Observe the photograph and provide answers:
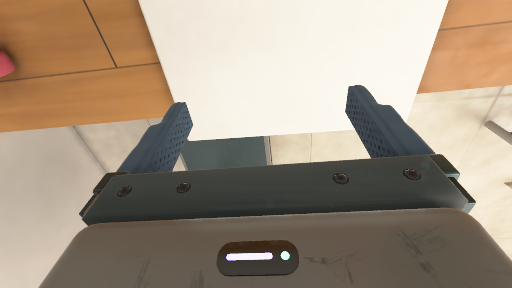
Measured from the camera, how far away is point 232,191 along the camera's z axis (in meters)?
0.071

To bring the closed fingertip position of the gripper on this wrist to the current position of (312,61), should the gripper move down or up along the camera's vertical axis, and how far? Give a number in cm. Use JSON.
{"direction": "up", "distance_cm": 8.4}

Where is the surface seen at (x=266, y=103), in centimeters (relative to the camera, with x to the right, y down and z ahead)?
(1.6, -6.1, 34.4)

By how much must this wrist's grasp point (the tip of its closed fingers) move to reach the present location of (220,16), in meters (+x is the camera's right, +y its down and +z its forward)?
(-0.050, -0.128, 0.114)

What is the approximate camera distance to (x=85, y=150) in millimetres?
1376

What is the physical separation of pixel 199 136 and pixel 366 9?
0.293 m

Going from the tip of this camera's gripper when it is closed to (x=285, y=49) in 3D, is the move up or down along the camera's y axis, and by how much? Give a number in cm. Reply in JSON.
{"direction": "up", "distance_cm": 9.7}

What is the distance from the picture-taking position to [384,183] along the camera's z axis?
0.219ft

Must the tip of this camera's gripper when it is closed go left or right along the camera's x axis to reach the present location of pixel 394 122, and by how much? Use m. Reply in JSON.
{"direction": "right", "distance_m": 0.061}

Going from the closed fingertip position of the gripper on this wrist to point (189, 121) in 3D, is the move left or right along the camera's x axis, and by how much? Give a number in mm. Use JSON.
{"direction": "left", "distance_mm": 55}

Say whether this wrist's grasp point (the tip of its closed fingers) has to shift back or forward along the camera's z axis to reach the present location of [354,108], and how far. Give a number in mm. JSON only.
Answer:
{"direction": "back", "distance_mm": 22}

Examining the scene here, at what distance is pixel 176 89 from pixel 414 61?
32.9cm

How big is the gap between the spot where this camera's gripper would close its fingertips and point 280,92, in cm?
18.0

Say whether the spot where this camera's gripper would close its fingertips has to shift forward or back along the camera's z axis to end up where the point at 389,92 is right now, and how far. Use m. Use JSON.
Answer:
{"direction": "forward", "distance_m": 0.166}

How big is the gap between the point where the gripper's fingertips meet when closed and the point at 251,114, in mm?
196

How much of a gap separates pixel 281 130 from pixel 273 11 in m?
0.171

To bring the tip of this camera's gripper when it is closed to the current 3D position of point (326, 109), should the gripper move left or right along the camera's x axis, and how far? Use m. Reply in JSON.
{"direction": "right", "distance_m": 0.101}

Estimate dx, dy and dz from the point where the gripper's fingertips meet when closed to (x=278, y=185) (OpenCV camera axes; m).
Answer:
(0.000, 0.039, -0.091)

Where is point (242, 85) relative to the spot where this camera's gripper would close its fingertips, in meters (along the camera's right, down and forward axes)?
(-0.026, -0.058, 0.166)

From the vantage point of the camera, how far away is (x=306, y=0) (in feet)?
0.862
